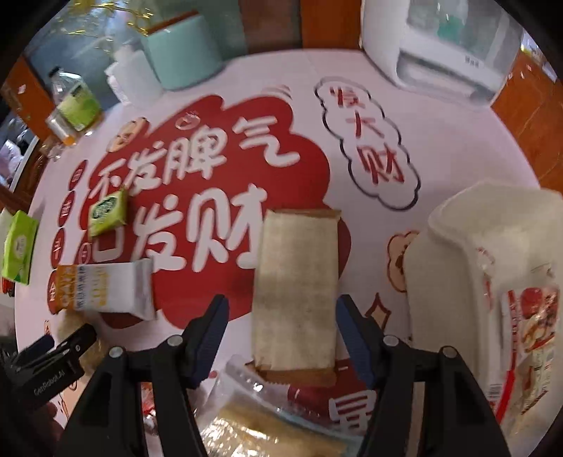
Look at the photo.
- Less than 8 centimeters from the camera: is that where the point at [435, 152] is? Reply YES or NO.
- NO
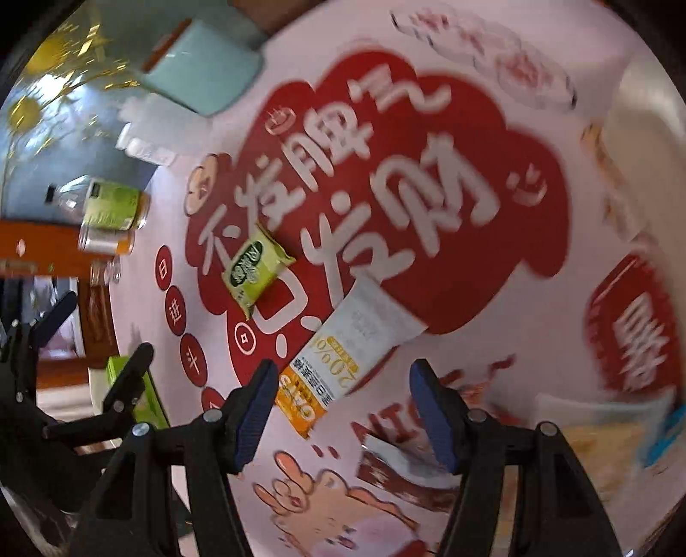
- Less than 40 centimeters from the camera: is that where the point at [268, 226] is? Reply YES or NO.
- YES
